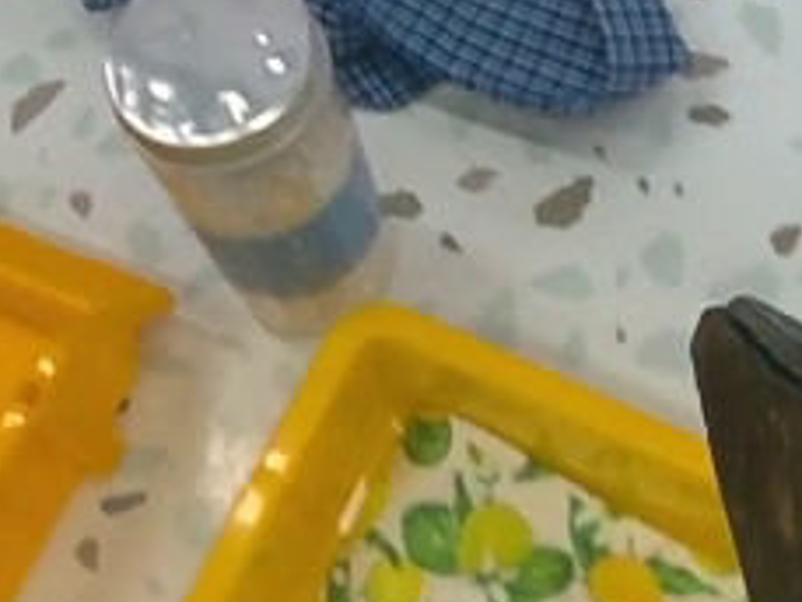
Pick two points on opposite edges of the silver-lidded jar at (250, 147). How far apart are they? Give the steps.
Physical size ≈ 5.4 cm
Edge pixels: (169, 194), (342, 95)
Size in pixels = sqrt((342 - 169)^2 + (194 - 95)^2) = 199 px
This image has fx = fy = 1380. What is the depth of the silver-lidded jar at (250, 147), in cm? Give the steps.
Distance from the camera = focal length * physical size / size in pixels = 1380 * 5.4 / 199 = 37.4 cm
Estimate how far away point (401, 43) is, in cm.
48.0
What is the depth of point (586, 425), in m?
0.384
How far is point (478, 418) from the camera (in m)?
0.429
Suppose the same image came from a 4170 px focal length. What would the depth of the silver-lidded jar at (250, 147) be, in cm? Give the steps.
Distance from the camera = focal length * physical size / size in pixels = 4170 * 5.4 / 199 = 113.2 cm
